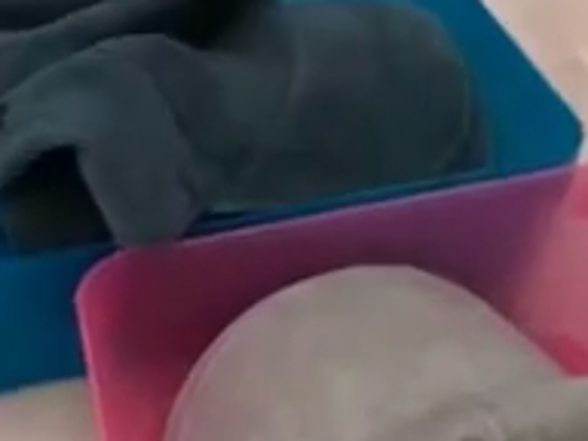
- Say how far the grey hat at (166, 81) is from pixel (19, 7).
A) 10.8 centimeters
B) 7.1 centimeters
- B)
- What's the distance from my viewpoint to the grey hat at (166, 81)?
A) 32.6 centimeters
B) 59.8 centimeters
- A)
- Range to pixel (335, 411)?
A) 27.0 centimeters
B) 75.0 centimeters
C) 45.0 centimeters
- A)
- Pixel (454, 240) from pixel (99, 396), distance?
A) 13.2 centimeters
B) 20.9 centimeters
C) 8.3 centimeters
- A)
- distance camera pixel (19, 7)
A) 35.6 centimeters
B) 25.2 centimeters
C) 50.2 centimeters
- A)
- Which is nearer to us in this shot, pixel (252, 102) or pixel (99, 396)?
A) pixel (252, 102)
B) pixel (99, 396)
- B)
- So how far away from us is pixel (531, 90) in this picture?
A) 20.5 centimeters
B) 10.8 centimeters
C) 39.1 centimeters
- C)
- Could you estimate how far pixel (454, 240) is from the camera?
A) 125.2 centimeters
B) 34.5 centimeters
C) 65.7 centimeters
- B)
